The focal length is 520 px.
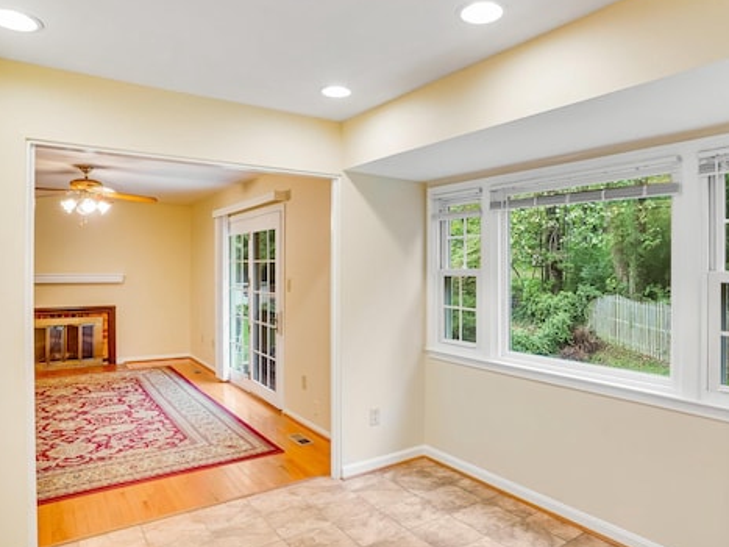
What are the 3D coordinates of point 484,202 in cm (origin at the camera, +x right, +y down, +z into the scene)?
(82, -48, 349)

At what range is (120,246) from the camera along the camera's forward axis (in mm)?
7642

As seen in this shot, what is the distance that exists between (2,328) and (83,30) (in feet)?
4.62

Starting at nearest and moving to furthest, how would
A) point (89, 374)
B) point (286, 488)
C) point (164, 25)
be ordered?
point (164, 25), point (286, 488), point (89, 374)

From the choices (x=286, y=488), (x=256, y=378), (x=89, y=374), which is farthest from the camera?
(x=89, y=374)

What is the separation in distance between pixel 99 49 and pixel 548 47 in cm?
200

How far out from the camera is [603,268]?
9.56 ft

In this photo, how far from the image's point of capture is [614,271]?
2.85 m

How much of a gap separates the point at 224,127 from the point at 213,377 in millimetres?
4320

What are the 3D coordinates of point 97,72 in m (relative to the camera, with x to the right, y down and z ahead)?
(-1.35, -1.02, 2.68)

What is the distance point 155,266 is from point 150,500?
202 inches

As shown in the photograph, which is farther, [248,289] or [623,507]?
[248,289]

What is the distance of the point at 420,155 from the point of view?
304 centimetres

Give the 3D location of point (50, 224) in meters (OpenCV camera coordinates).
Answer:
(-4.26, -0.67, 7.27)

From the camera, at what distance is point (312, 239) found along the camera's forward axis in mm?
4466

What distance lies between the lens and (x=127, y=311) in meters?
7.67

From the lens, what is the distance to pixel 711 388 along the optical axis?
2.33 m

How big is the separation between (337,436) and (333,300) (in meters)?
0.92

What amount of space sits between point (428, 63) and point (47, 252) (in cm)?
663

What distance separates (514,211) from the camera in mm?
3413

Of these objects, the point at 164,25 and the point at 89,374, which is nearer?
the point at 164,25

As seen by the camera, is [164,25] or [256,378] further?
[256,378]

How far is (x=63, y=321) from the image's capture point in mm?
7220
